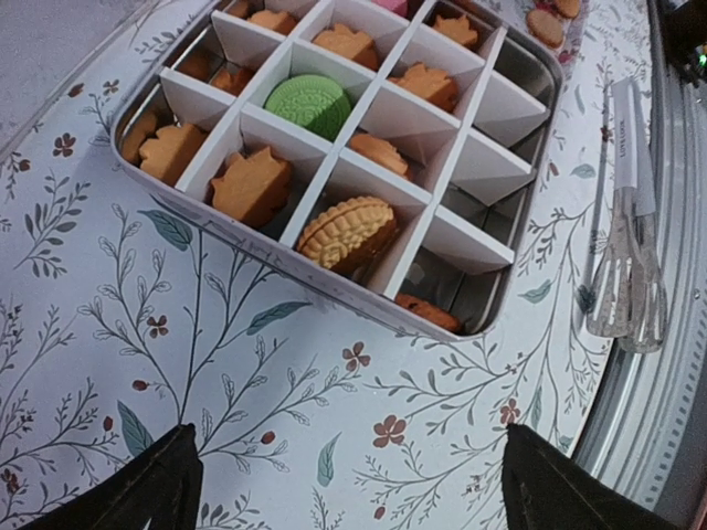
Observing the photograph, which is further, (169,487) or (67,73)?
(67,73)

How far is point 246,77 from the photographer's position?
0.598 ft

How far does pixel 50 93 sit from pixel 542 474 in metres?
0.302

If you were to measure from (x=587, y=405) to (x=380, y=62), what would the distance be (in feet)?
0.857

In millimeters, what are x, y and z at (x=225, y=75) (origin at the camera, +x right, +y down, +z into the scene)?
(-67, -99, 179)

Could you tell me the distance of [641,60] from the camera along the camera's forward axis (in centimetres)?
29.5

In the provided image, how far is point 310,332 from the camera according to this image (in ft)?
0.614

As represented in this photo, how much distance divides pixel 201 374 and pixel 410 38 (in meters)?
0.200

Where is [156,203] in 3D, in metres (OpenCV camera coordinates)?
(-0.102, -0.030, 0.180)

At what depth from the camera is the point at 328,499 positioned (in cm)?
17.5

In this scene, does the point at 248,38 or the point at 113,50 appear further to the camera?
the point at 113,50

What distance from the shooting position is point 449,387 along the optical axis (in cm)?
19.7

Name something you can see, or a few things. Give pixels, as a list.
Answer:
- box (519, 77)

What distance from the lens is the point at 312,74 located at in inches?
6.54

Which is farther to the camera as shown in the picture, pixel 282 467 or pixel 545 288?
pixel 545 288

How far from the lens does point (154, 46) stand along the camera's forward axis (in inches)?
7.51

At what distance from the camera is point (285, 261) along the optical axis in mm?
150

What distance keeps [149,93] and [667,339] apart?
40.3cm
